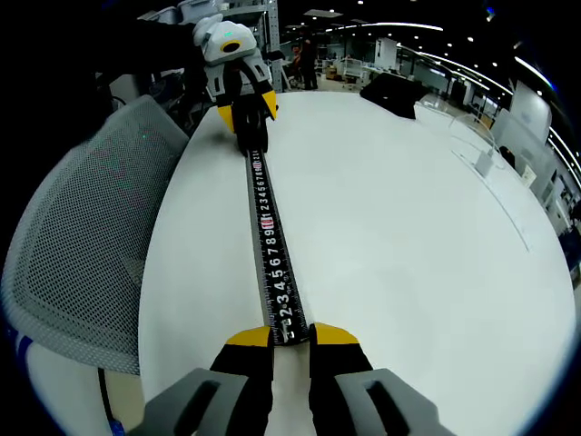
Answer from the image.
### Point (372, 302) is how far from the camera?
about 5.4 inches

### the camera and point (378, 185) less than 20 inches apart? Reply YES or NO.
YES

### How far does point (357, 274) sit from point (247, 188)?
about 6.1 inches

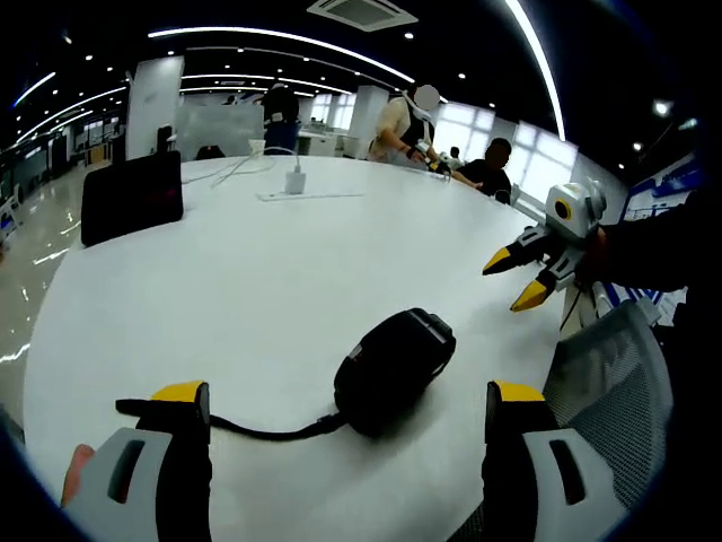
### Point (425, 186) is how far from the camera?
about 41.6 inches

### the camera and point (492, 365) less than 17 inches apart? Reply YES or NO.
YES

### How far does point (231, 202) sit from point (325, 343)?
about 15.5 inches

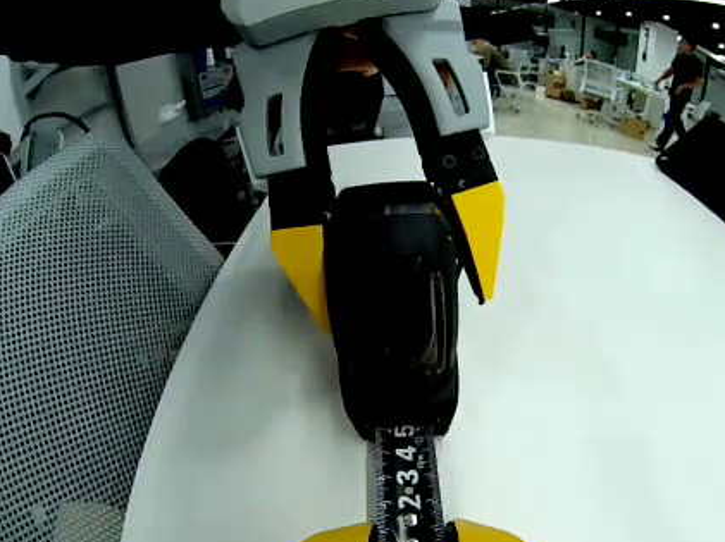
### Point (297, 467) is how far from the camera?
about 5.4 inches

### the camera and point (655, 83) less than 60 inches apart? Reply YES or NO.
NO

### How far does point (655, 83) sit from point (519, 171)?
about 192.6 inches

